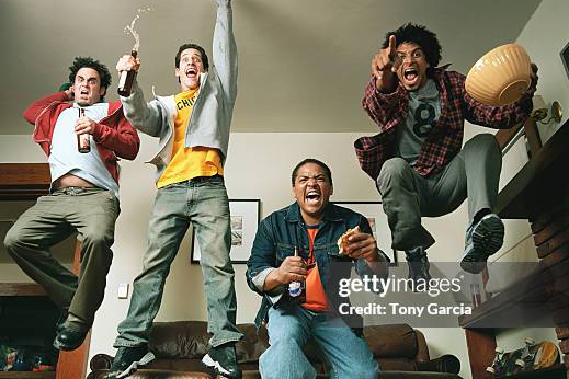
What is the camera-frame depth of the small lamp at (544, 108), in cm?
293.0
